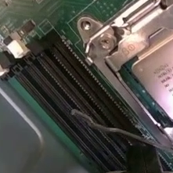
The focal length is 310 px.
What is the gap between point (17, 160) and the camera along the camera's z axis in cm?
16.8

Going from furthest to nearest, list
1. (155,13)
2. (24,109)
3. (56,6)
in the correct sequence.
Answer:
(24,109)
(56,6)
(155,13)

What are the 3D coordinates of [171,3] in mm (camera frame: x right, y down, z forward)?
(38, -37, 133)

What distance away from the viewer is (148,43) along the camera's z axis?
5.54 inches

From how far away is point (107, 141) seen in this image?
0.596ft

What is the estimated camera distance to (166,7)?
0.441ft

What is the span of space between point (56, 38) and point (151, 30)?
1.97 inches

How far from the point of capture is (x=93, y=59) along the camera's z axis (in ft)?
0.52

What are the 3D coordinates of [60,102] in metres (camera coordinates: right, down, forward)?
(-0.014, 0.009, 0.177)

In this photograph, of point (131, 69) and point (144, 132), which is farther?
point (144, 132)

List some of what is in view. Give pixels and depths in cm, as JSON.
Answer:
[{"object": "cpu cover", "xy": [120, 37], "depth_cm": 14.7}]

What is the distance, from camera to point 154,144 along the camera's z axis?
17.4 centimetres

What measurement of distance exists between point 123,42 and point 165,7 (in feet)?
0.08

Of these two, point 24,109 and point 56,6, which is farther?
point 24,109

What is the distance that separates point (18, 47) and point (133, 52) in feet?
0.18

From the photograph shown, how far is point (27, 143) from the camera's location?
179 mm

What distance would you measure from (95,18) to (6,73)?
0.06 metres

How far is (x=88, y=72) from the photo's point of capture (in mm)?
166
